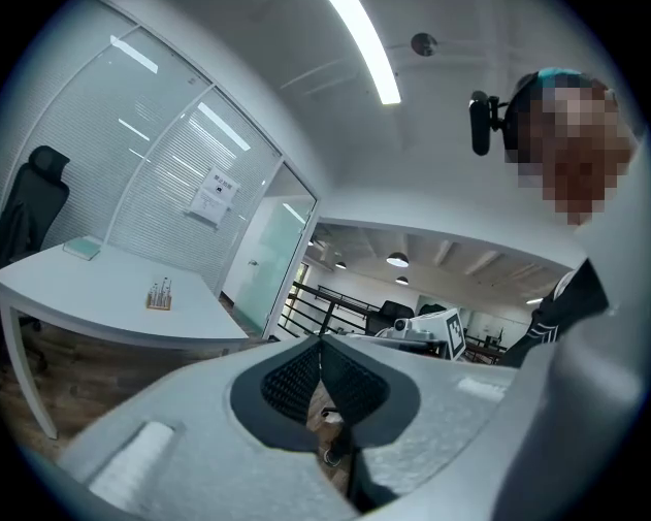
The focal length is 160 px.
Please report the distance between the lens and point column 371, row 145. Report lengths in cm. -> 234 cm.
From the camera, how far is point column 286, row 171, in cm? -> 193 cm.
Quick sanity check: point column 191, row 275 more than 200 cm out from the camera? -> Nope.
